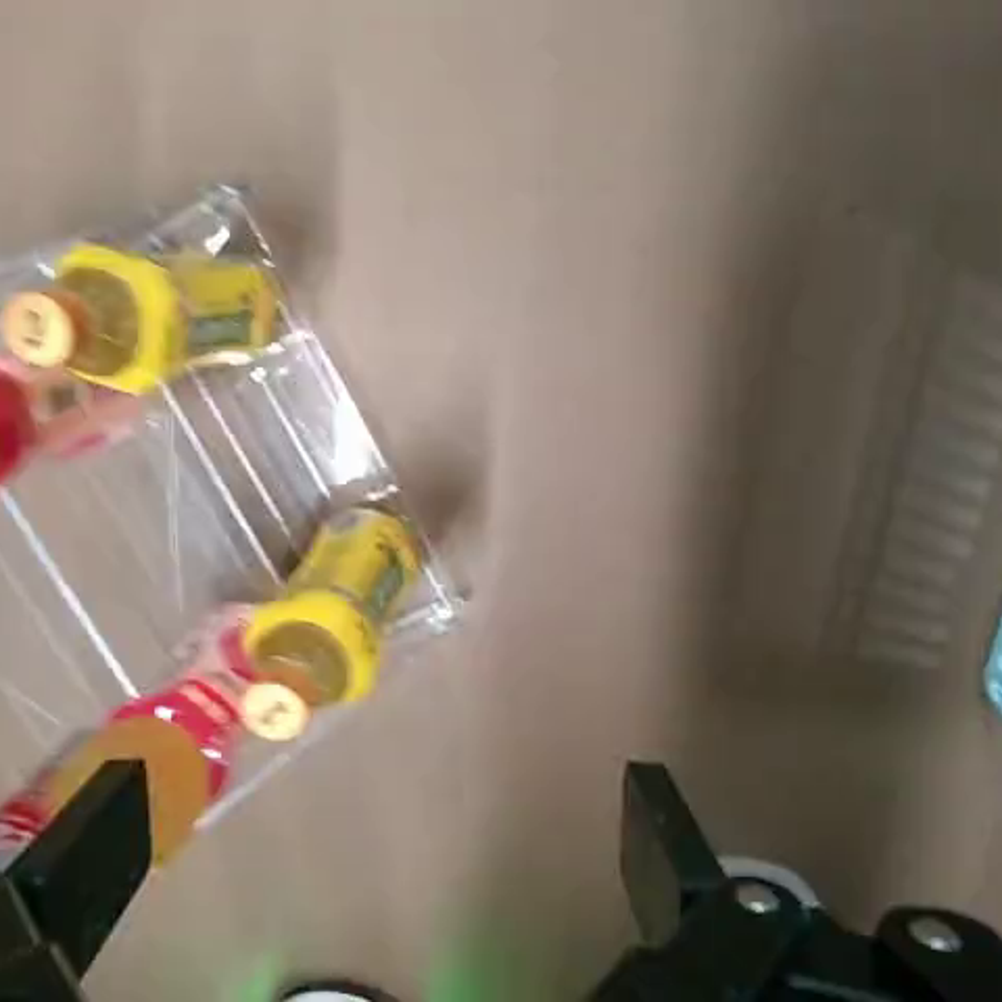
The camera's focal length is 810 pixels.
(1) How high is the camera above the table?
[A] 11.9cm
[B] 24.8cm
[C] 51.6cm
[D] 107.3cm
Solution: C
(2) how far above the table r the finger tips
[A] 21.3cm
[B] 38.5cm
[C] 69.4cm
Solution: B
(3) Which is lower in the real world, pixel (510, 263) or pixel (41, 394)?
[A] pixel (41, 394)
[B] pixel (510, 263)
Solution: B
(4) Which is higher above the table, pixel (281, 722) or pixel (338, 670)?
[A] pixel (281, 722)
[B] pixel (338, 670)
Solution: A
